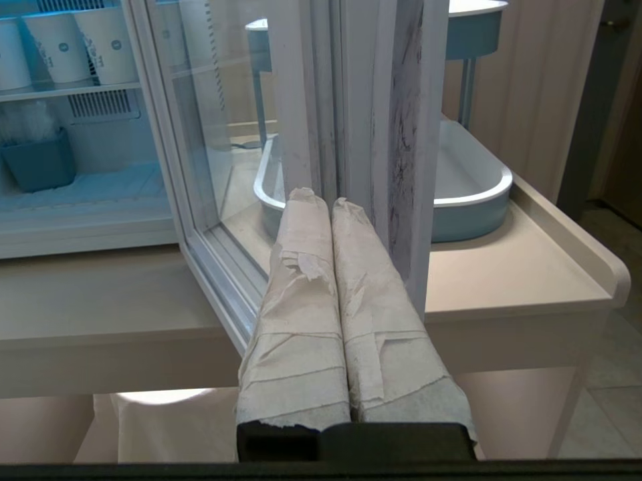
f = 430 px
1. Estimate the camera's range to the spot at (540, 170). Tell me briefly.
Relative to the camera, the spot at (540, 170) sits at a depth of 1174 millimeters.
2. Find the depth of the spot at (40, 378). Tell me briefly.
Relative to the camera, the spot at (40, 378) sits at a depth of 479 millimeters.
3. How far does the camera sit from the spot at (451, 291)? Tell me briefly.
The spot at (451, 291) is at a depth of 483 millimeters.
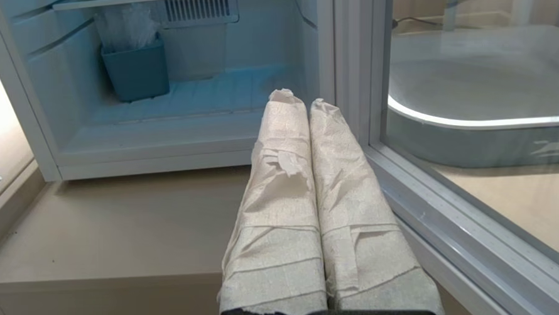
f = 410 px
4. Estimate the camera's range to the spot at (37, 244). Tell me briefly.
Relative to the camera, the spot at (37, 244) sits at a depth of 423 millimeters.
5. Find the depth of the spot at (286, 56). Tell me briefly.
Relative to the camera, the spot at (286, 56) sits at a depth of 642 millimeters.
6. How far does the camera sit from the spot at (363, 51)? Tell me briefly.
The spot at (363, 51) is at a depth of 353 millimeters.
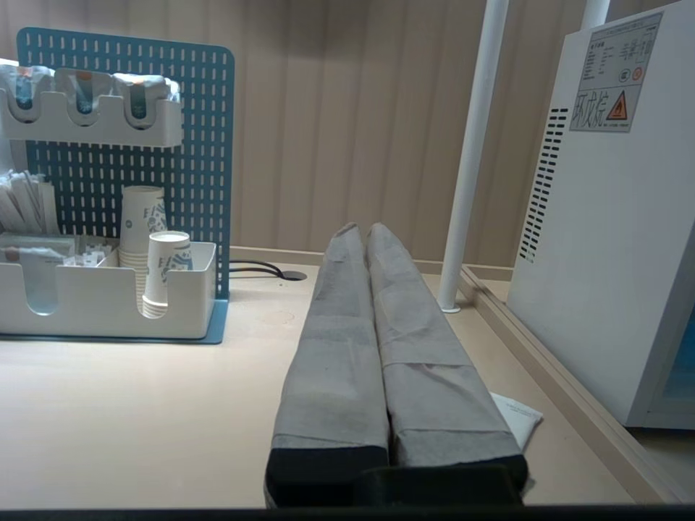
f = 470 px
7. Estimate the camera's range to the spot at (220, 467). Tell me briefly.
Relative to the camera, the spot at (220, 467) sits at a depth of 425 millimeters.
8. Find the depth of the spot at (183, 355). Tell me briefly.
Relative to the camera, the spot at (183, 355) sits at a depth of 607 millimeters.
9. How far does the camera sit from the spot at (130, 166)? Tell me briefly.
The spot at (130, 166) is at a depth of 689 millimeters.
